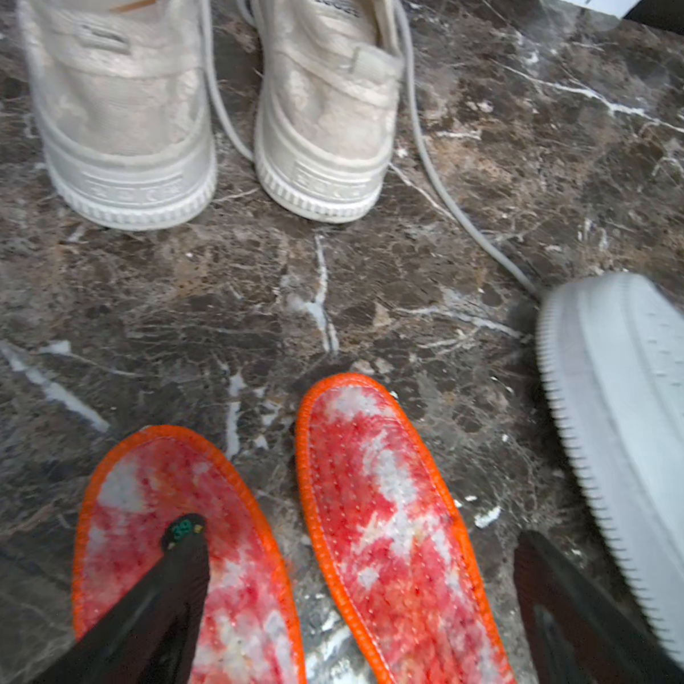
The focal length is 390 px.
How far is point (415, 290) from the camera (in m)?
0.246
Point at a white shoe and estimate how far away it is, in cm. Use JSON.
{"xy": [332, 58], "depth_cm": 17.1}
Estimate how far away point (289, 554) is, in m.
0.176
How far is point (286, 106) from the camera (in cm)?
19.1
